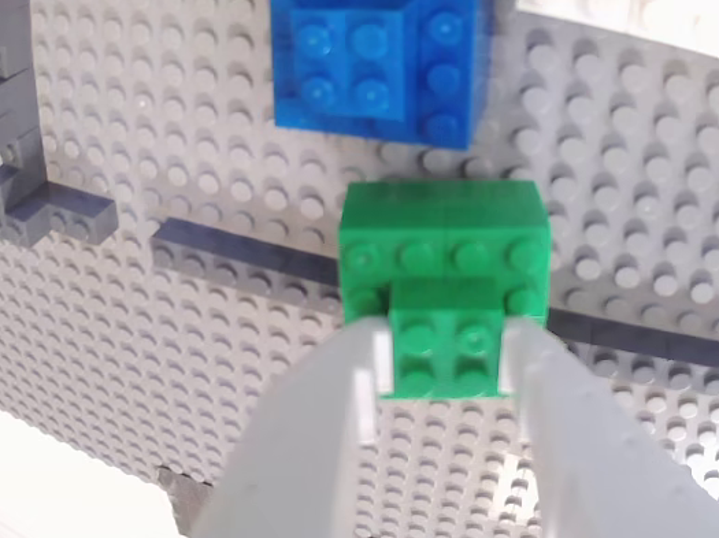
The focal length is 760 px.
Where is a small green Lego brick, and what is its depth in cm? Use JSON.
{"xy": [448, 323], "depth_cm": 11.1}
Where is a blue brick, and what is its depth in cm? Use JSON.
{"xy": [378, 22], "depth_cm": 9.8}
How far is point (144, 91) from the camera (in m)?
0.15
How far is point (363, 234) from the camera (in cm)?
11.7
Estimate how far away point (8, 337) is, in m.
0.21
